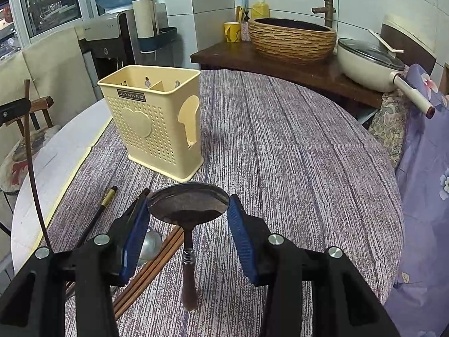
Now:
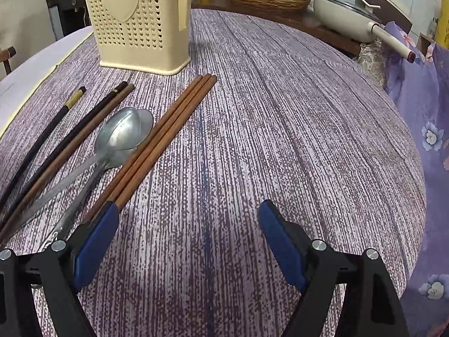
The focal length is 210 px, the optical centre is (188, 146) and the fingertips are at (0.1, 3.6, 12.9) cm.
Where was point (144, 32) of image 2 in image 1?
[160, 149]
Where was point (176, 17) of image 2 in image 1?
[185, 140]
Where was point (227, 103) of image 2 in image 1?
[222, 218]
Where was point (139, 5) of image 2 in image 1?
[153, 130]
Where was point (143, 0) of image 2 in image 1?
[155, 127]
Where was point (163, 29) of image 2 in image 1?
[174, 150]
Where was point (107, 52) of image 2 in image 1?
[132, 150]
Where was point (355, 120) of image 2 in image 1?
[336, 226]
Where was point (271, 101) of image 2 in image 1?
[259, 214]
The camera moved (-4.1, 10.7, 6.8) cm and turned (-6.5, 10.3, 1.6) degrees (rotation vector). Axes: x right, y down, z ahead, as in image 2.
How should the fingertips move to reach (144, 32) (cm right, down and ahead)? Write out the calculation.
Same point in image 1: (160, 149)
Lens distortion: too large to triangulate
Depth ~ 21.7 cm
Right of the camera ~ -5.2 cm
Down from the camera ~ -13.5 cm
From the fingertips = (right, down, depth) - fingertips = (-5.2, -13.5, 21.7) - (0.1, 3.6, 12.9) = (-5.3, -17.1, 8.8) cm
Between the fingers? no
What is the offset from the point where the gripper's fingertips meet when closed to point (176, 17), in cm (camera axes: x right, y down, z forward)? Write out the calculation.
Same point in image 1: (185, 140)
Lens distortion: too large to triangulate
Depth ~ 20.2 cm
Right of the camera ~ -1.3 cm
Down from the camera ~ -14.4 cm
From the fingertips = (right, down, depth) - fingertips = (-1.3, -14.4, 20.2) - (0.1, 3.6, 12.9) = (-1.4, -18.0, 7.3) cm
Between the fingers? no
